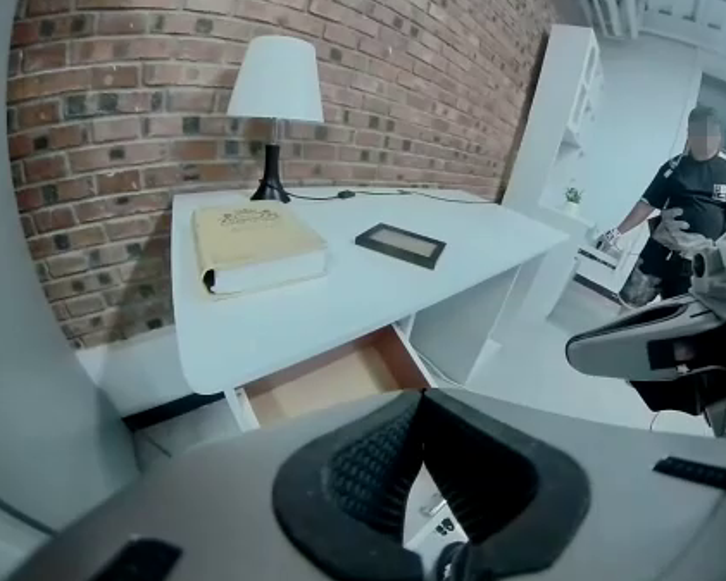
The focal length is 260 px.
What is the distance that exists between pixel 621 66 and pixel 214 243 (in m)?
3.290

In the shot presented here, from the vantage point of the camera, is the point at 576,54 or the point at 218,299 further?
the point at 576,54

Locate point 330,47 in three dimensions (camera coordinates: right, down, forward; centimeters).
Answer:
(-12.5, -67.6, 56.6)

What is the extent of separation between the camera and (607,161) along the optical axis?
153.5cm

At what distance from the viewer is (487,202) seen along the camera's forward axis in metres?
1.058

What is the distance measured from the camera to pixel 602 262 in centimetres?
112.4

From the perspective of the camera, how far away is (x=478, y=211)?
0.876m

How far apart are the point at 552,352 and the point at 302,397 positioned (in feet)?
5.016

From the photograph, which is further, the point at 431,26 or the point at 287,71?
the point at 431,26

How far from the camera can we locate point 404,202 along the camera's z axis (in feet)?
2.593

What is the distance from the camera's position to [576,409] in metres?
0.984

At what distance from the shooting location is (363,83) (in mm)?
683

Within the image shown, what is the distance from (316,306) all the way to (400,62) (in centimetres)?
89.5

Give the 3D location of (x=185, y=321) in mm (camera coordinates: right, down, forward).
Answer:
(-189, 35, 260)

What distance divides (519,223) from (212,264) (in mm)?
963

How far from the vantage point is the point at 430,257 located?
433 mm

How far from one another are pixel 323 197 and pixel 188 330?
54.5 centimetres

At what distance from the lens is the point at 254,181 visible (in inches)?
27.06

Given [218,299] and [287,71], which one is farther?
[287,71]

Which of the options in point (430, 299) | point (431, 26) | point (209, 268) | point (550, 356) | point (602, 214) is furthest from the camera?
point (602, 214)

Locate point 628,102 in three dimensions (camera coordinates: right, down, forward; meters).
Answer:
(2.313, -1.689, 1.216)

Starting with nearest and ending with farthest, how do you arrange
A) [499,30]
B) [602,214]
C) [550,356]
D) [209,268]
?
[209,268]
[499,30]
[550,356]
[602,214]

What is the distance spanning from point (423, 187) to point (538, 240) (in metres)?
0.595
